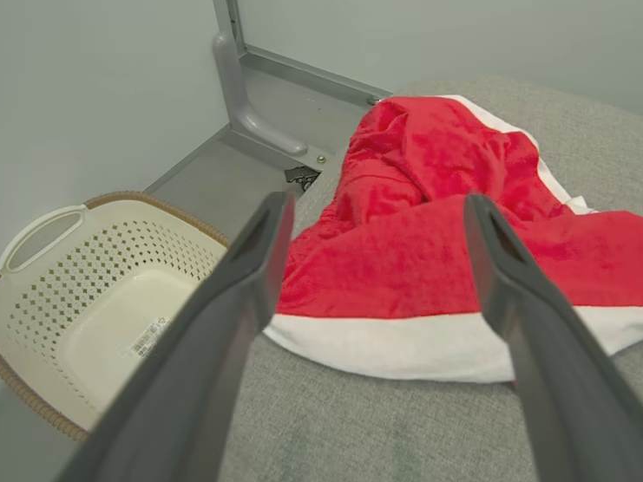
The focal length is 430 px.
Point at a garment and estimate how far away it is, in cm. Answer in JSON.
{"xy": [378, 309], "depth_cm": 22.8}
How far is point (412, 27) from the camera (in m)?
0.775
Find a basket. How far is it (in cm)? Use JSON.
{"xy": [93, 279], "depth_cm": 60.2}
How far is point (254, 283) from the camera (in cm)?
7.9
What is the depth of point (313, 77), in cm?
96.1
